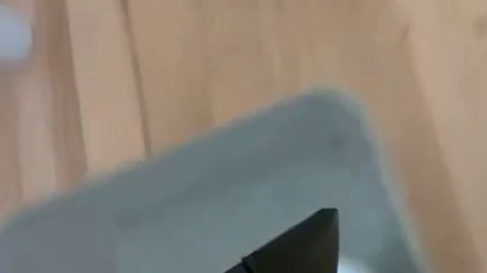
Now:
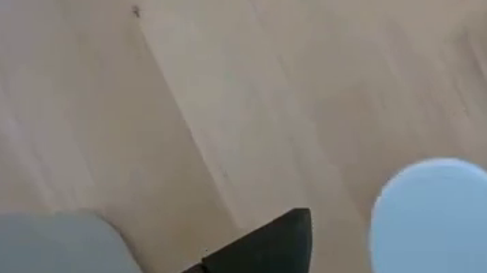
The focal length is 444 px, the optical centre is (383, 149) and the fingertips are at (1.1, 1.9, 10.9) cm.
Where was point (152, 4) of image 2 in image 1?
[419, 30]
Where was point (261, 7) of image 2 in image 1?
[484, 48]
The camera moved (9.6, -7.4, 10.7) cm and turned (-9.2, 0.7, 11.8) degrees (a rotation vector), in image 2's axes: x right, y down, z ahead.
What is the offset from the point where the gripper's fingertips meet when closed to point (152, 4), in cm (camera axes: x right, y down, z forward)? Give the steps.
Same point in image 1: (419, 30)
Lens distortion: small
Corrected for the turn = (419, 30) rotated by (9.2, -0.7, -11.8) degrees = (381, -55)
Parallax in x = 381 − 152 = 229 px
Pixels from centre = 381 − 383 = -2 px
Depth = (focal length × move right − pixels from centre × move ahead) ÷ parallax = (444 × 9.6 − (-2) × 10.7) ÷ 229 = (4262.4 − (-21.4)) ÷ 229 = 4283.8 ÷ 229 = 18.7 cm
Right of the camera = (x − centre x) × depth ÷ focal length = (152 − 383) × 18.7 ÷ 444 = -9.7 cm
Down from the camera = (y − centre y) × depth ÷ focal length = (4 − 149) × 18.7 ÷ 444 = -6.1 cm
From the fingertips = (right, down, depth) − fingertips = (-9.7, -6.1, 18.7) − (1.1, 1.9, 10.9) = (-10.8, -8.0, 7.8) cm
Is that point where the fingertips would close? no
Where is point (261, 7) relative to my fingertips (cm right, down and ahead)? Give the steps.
Same point in image 1: (484, 48)
Lens distortion: small
Corrected for the turn = (484, 48) rotated by (9.2, -0.7, -11.8) degrees = (452, -49)
Parallax in x = 452 − 261 = 191 px
Pixels from centre = 452 − 383 = 69 px
Depth = (focal length × move right − pixels from centre × move ahead) ÷ parallax = (444 × 9.6 − 69 × 10.7) ÷ 191 = (4262.4 − 738.3) ÷ 191 = 3524.1 ÷ 191 = 18.5 cm
Right of the camera = (x − centre x) × depth ÷ focal length = (261 − 383) × 18.5 ÷ 444 = -5.1 cm
Down from the camera = (y − centre y) × depth ÷ focal length = (7 − 149) × 18.5 ÷ 444 = -5.9 cm
From the fingertips = (right, down, depth) − fingertips = (-5.1, -5.9, 18.5) − (1.1, 1.9, 10.9) = (-6.2, -7.8, 7.6) cm
Is that point where the fingertips would close? no
